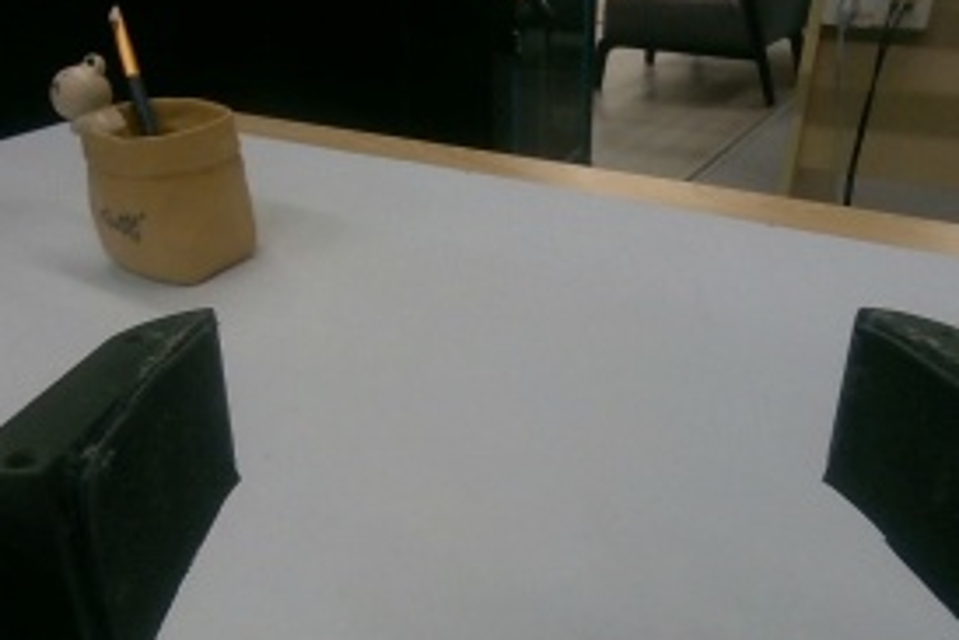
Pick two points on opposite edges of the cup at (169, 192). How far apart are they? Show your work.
Physical size ≈ 7.5 cm
Edges: (93, 206), (241, 179)
Size in the image = √((241 − 93)² + (206 − 179)²) = 150 px
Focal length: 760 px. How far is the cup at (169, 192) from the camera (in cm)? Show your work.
Depth = focal length × physical size / size in the image = 760 × 7.5 / 150 = 38.0 cm
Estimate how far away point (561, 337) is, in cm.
33.4
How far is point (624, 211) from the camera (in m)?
0.452
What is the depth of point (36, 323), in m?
0.363
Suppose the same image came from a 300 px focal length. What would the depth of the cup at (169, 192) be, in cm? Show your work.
Depth = focal length × physical size / size in the image = 300 × 7.5 / 150 = 15.0 cm
